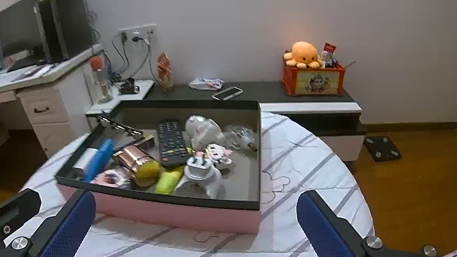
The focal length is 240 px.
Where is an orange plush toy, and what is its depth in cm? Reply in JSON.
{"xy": [304, 54], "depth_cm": 108.6}
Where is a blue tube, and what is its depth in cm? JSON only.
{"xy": [98, 163], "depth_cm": 35.0}
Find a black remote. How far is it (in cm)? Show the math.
Pixel: (172, 142)
Edge pixels: (158, 144), (185, 140)
Apparent size = √((185 − 158)² + (144 − 140)²) = 27 px
True size ≈ 4.4 cm
Depth = focal length × true size / apparent size = 240 × 4.4 / 27 = 39.1 cm
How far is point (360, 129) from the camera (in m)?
1.058
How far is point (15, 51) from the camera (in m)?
1.294
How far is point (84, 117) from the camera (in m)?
1.212
